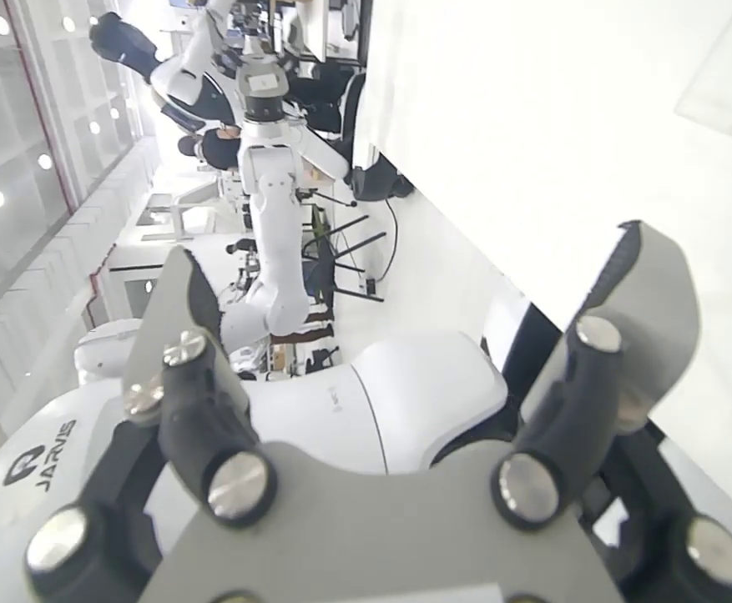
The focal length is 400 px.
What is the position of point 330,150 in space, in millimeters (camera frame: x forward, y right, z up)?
(1911, -176, 817)

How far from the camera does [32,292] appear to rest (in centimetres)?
459.6

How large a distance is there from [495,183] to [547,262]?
0.098 m

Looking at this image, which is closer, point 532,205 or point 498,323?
point 532,205

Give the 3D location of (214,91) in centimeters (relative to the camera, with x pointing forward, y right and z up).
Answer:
(159.9, -67.8, 95.9)

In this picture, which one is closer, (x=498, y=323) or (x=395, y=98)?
(x=395, y=98)

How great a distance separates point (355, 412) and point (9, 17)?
254.91 inches

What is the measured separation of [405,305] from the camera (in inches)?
102.73

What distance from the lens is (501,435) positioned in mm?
555

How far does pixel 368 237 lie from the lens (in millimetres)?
3141

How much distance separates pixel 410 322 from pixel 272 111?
2.120 metres

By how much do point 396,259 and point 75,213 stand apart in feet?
16.438

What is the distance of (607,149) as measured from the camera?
225mm

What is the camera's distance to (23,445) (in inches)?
17.45

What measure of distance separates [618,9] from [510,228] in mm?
182

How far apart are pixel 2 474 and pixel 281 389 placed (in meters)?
0.274

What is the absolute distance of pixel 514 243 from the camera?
1.085 feet

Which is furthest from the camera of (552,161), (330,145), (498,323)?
(330,145)

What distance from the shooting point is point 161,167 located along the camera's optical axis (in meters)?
5.891

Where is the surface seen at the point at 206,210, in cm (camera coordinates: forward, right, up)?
(579.1, -240.3, 144.8)

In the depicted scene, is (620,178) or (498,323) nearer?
(620,178)

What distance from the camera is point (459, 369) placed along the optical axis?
21.99 inches

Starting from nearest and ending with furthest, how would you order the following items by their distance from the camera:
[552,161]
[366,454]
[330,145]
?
[552,161], [366,454], [330,145]
